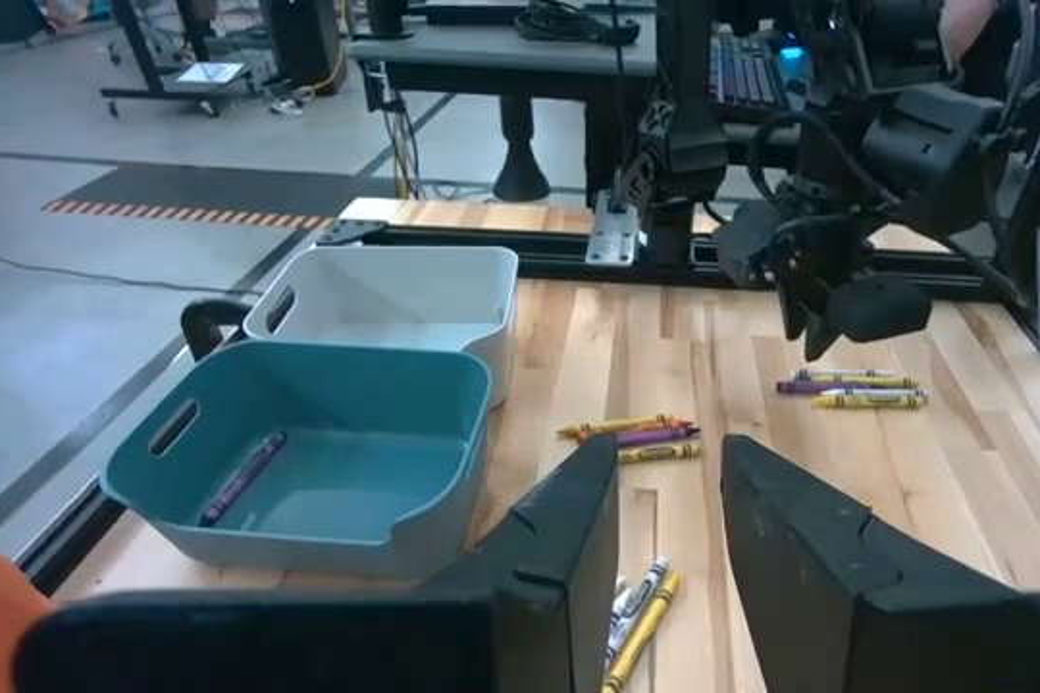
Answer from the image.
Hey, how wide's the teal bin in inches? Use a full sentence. Edge to edge, the teal bin spans 8.3 inches.
